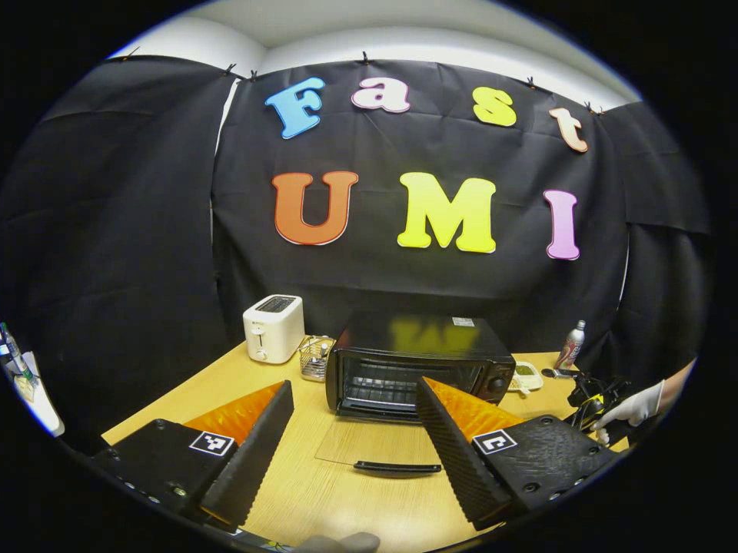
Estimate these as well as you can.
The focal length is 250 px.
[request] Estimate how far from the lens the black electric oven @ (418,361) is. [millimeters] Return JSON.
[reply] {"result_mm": 362}
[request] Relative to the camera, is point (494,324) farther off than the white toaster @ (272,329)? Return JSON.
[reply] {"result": true}
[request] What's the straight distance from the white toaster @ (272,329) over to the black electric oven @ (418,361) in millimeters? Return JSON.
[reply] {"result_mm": 363}
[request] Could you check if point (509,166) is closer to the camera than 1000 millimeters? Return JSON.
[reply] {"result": true}
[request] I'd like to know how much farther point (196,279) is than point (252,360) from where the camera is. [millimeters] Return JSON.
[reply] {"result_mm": 140}
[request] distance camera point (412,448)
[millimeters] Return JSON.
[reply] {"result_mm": 331}
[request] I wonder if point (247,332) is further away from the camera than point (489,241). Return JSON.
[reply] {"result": false}
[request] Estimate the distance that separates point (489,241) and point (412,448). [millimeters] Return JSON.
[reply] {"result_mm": 721}
